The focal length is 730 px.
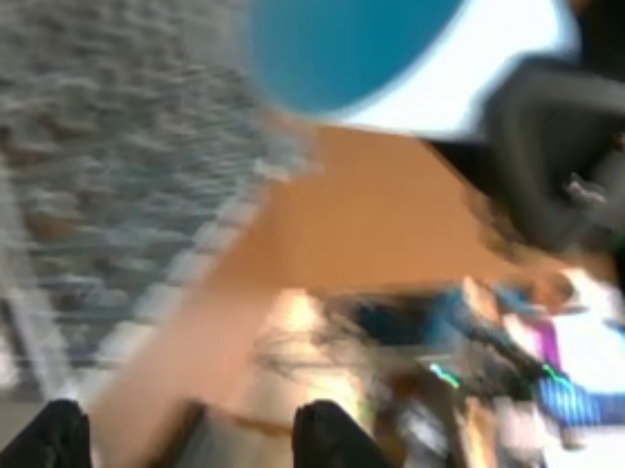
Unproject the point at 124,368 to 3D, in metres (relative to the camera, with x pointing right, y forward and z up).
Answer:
(-0.158, 0.601, -0.112)

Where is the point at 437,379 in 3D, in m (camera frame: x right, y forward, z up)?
(0.525, 3.370, -0.629)

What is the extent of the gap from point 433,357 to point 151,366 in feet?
9.337

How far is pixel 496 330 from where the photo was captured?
3.295 meters

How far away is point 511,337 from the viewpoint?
10.742 ft

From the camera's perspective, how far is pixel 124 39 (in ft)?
1.952

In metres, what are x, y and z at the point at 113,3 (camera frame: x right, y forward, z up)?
(-0.168, 0.584, 0.194)

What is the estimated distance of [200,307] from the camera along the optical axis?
748mm

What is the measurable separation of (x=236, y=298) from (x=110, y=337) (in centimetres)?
33.5

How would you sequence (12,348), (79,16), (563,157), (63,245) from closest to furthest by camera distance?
(563,157), (12,348), (63,245), (79,16)

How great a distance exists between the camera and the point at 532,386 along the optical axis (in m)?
3.241

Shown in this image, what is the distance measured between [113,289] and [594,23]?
0.379 metres

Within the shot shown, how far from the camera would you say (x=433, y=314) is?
337.6 cm

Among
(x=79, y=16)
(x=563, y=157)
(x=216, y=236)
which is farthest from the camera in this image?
(x=216, y=236)

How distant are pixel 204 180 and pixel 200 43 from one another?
0.496ft

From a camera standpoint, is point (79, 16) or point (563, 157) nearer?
point (563, 157)

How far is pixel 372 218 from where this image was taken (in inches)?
37.73

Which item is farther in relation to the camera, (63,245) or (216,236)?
(216,236)

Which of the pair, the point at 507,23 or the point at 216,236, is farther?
the point at 216,236

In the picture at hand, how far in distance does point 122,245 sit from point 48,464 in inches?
19.93

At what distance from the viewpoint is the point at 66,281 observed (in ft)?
1.625

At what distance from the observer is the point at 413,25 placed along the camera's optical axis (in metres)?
0.191

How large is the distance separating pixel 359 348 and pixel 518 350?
0.675 meters
